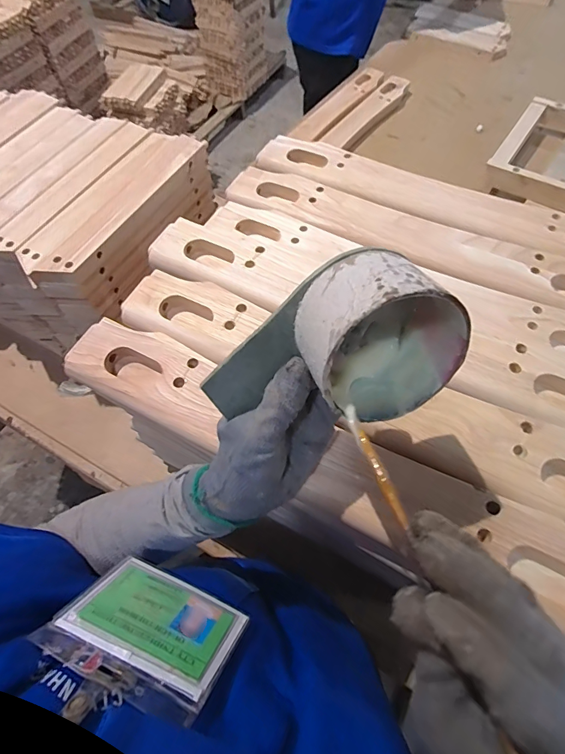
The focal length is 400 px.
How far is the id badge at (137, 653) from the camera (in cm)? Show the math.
Opposite edges: (33, 631), (195, 718)
Actual size ≈ 11.1 cm
Size in the image = sqrt((195 - 33)^2 + (718 - 631)^2) = 184 px
Depth = focal length * actual size / size in the image = 400 * 11.1 / 184 = 24.1 cm
